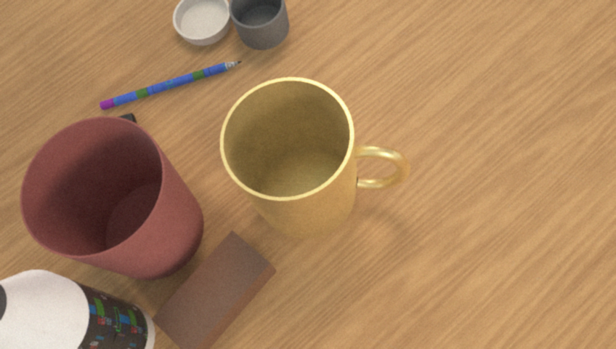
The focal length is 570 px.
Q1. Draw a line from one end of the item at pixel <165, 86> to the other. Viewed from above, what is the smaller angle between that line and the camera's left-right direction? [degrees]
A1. 16

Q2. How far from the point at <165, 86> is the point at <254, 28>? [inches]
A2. 4

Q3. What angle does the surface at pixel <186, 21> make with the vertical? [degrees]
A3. 90

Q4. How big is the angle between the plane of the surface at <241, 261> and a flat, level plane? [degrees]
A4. 0

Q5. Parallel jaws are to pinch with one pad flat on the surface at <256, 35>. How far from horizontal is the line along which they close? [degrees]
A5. 1

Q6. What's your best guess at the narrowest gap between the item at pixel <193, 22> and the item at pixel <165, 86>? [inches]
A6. 1

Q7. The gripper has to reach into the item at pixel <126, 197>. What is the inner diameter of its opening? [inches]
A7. 4

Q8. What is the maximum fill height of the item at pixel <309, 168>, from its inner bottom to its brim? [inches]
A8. 4

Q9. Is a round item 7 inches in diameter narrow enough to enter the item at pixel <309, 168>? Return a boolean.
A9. false

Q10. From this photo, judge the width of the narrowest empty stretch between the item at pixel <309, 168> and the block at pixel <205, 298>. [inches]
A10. 1

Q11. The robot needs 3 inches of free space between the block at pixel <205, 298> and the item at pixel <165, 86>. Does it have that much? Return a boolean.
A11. true

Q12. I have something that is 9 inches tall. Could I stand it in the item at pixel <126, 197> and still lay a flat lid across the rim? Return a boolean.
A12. false

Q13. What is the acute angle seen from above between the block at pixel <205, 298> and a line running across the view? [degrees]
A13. 49

